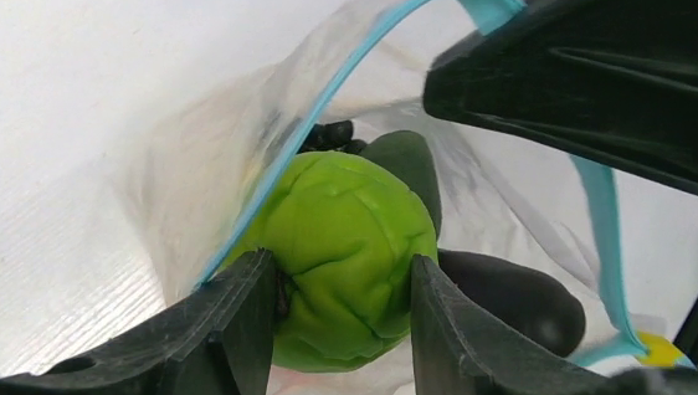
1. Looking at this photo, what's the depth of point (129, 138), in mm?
366 mm
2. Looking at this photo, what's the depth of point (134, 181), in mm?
360 mm
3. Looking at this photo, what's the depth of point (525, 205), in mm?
417 mm
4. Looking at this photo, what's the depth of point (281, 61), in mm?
414 mm
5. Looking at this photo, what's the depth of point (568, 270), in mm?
422 mm
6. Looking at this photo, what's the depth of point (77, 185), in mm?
349 mm
